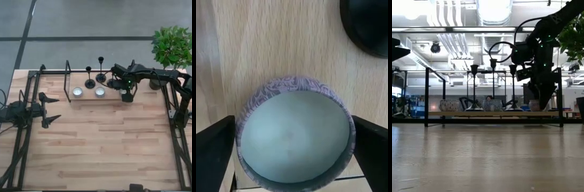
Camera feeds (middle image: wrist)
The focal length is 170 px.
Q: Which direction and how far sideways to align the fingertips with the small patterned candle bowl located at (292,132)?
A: 3 millimeters to the left
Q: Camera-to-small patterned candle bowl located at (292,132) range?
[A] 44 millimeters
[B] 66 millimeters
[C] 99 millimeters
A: C
